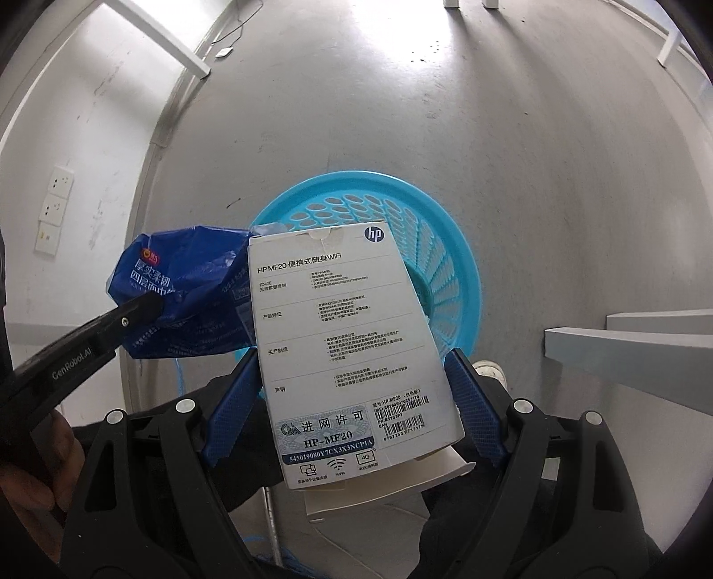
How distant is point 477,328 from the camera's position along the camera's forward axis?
21.9cm

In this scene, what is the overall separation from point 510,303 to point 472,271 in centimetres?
27.0

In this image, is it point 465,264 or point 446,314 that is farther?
point 446,314

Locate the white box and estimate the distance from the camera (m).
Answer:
(343, 338), 0.108 m

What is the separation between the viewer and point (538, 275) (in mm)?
419

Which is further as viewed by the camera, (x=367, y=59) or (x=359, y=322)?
(x=367, y=59)

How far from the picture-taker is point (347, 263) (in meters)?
0.124

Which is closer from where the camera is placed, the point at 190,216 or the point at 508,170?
the point at 508,170

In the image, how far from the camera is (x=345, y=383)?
0.329ft

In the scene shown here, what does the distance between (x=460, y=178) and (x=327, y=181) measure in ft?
1.059

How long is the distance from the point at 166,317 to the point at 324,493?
0.138 m

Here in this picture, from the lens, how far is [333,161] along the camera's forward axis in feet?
1.836

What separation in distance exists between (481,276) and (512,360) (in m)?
0.164

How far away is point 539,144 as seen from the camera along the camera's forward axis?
434 millimetres

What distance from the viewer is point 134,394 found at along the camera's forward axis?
65.3 cm

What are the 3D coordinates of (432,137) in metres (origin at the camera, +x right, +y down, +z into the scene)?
(0.162, -0.305, 0.504)

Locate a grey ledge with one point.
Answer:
[624,348]

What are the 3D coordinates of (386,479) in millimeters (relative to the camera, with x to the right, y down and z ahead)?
(14, 88, 99)

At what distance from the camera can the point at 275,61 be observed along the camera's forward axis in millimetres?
678
